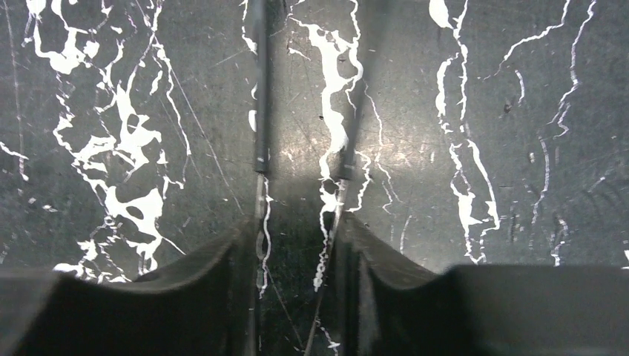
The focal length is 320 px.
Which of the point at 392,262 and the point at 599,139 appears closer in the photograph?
the point at 392,262

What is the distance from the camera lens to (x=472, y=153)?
0.153 metres

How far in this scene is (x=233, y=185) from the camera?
154mm

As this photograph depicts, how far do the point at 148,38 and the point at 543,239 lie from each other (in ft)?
0.699

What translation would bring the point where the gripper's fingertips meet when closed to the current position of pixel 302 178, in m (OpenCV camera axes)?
(0.002, -0.019, 0.004)

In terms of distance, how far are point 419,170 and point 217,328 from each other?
0.115m

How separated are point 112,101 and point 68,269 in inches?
3.30

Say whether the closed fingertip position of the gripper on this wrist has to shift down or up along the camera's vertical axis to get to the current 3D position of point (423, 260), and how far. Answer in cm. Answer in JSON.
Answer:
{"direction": "down", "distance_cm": 2.1}

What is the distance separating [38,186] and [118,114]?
52 mm

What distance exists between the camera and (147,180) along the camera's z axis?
154 millimetres

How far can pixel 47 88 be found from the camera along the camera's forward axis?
0.505ft

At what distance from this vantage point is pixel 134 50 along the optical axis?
0.154 meters

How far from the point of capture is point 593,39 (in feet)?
0.504

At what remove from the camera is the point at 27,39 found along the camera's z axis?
154mm

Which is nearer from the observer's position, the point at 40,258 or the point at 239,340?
the point at 239,340

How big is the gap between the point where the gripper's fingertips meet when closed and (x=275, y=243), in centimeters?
1.7

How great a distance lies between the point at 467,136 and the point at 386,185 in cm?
4.6

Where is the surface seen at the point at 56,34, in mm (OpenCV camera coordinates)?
(-126, -71, 154)

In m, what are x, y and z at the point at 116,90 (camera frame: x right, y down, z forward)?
(-0.096, -0.044, 0.154)

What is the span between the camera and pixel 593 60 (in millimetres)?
154

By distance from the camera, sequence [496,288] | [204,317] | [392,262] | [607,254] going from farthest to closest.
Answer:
[607,254], [392,262], [204,317], [496,288]

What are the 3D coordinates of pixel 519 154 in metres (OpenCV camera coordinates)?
(0.098, -0.013, 0.153)

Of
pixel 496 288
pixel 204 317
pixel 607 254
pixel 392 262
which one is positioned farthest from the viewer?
pixel 607 254

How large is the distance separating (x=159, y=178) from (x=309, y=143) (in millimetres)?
74

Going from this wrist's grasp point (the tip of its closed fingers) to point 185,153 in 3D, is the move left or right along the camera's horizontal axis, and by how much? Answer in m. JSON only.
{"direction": "left", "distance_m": 0.054}

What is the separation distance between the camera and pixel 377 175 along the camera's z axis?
0.503 feet

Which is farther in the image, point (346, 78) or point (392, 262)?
point (346, 78)
